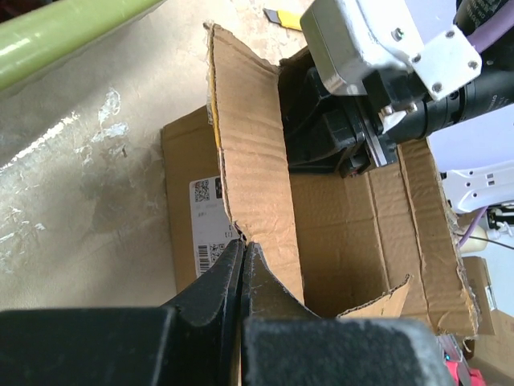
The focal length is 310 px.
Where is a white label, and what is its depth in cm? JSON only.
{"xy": [207, 193], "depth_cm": 21.6}
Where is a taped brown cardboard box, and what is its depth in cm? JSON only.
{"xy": [368, 231], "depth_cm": 24.3}
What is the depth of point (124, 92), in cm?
26.1
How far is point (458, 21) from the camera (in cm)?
17.0
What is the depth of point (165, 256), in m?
0.267
